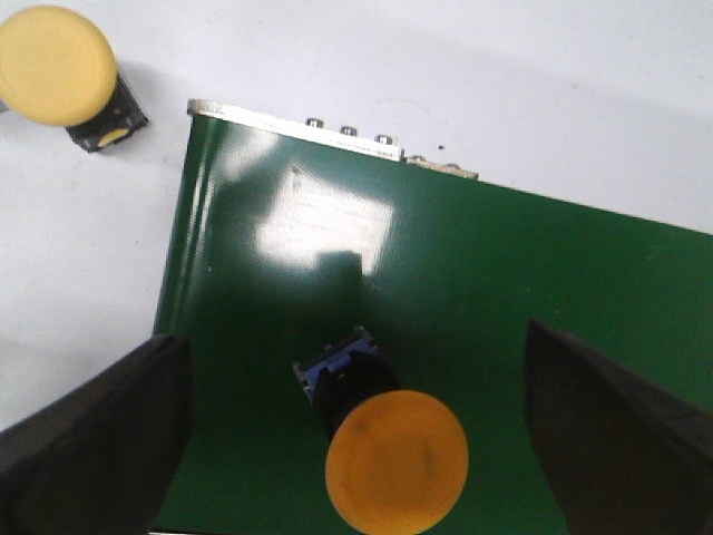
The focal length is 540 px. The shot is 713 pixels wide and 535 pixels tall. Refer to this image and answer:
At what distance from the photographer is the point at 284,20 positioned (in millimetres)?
265

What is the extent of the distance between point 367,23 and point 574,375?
0.224 m

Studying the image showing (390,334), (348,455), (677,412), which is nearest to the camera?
(677,412)

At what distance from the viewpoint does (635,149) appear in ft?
1.016

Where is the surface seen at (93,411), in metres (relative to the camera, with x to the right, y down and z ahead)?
(-0.037, 0.024, 0.077)

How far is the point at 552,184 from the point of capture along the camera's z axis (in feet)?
0.984

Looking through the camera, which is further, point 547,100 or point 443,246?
point 547,100

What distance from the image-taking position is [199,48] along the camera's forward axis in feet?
0.847

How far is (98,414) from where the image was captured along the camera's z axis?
0.077m

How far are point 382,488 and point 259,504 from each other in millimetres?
92

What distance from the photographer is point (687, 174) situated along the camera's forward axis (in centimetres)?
31.7

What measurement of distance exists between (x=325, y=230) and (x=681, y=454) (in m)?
0.151

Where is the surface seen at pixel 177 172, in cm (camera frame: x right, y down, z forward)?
(-8.5, -3.3, 26.0)

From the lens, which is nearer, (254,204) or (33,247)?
(254,204)

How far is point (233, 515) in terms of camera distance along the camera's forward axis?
0.206 metres

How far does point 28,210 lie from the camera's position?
249 millimetres

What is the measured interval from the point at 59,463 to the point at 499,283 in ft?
0.599

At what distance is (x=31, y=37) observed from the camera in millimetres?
177

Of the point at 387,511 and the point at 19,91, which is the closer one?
the point at 387,511

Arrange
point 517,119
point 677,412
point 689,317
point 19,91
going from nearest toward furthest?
point 677,412 → point 19,91 → point 689,317 → point 517,119

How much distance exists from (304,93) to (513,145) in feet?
0.375

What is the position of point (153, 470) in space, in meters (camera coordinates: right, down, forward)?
(-0.035, 0.039, 0.095)

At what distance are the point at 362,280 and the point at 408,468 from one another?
86mm
